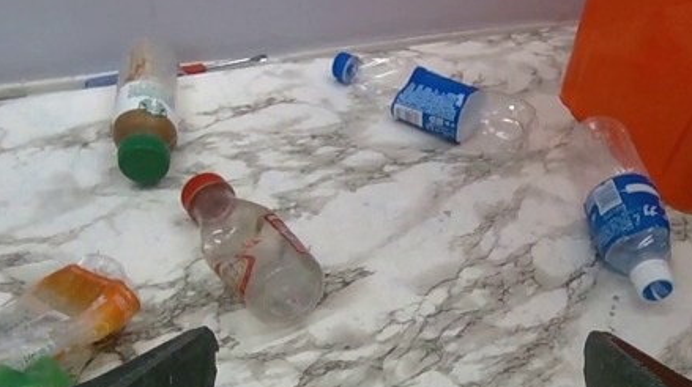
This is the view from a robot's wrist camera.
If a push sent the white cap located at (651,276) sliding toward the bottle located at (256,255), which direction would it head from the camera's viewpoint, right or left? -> left
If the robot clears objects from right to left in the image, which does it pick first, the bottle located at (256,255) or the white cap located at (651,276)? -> the white cap
